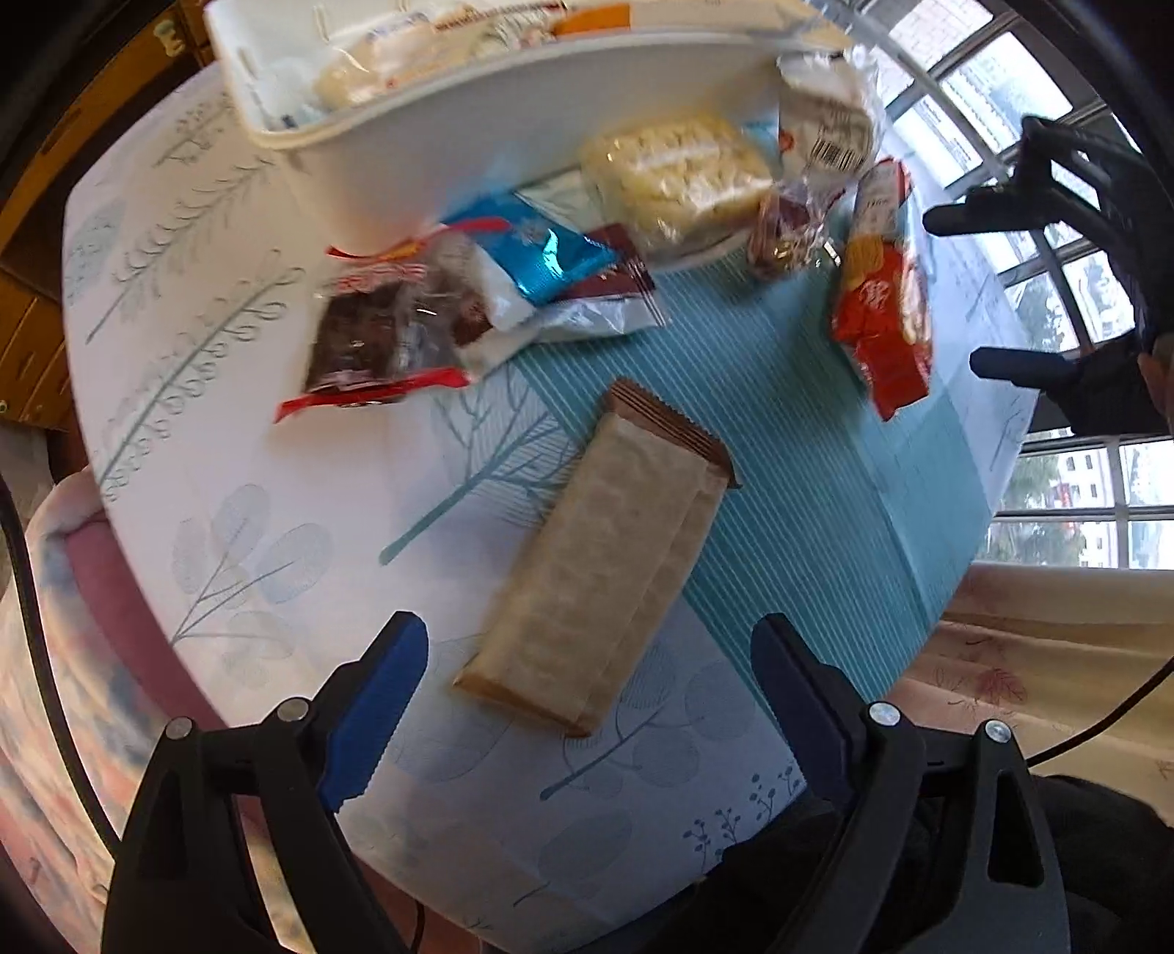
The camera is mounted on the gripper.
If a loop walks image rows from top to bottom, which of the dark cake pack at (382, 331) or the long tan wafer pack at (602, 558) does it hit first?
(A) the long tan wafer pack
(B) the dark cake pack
(B)

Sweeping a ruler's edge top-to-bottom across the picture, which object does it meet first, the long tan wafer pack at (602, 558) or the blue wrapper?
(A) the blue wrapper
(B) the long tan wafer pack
(A)

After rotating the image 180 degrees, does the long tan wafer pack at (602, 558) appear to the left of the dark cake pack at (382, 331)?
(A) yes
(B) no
(A)

